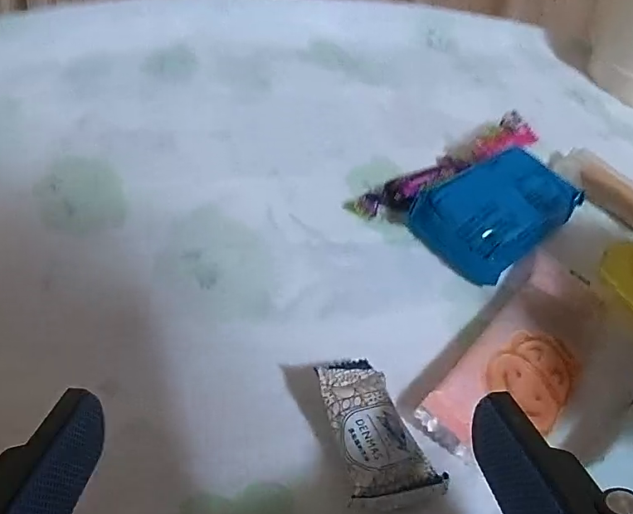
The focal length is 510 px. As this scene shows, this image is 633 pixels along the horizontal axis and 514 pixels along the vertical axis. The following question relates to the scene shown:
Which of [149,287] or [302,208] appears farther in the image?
[302,208]

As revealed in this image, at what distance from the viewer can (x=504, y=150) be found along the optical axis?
10.18 inches

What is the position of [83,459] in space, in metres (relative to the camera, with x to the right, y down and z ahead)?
(-0.047, 0.041, 0.090)

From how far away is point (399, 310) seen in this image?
19.9cm

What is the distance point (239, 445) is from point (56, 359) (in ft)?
0.240

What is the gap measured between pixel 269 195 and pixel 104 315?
0.100m

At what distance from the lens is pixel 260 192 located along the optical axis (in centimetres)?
24.4

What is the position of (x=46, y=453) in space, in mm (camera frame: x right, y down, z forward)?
(-48, 35, 77)

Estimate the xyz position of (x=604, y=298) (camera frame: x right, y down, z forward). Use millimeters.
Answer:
(136, 20, 214)

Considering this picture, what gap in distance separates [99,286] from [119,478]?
8.2 centimetres

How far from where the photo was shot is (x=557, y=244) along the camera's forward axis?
9.46 inches

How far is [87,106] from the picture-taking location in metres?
0.293

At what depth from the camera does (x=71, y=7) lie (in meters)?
0.357

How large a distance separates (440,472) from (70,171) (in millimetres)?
224

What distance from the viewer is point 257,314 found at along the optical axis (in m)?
0.190

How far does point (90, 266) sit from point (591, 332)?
0.688 ft

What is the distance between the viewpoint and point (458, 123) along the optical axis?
0.321 meters

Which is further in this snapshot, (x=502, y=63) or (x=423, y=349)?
(x=502, y=63)

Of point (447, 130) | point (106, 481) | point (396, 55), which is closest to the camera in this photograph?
point (106, 481)

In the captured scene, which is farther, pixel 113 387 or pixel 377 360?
pixel 377 360

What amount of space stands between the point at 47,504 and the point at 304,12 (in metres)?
0.421

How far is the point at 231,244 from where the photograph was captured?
216mm

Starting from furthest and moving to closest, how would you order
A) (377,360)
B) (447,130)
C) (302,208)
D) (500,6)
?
(500,6) → (447,130) → (302,208) → (377,360)
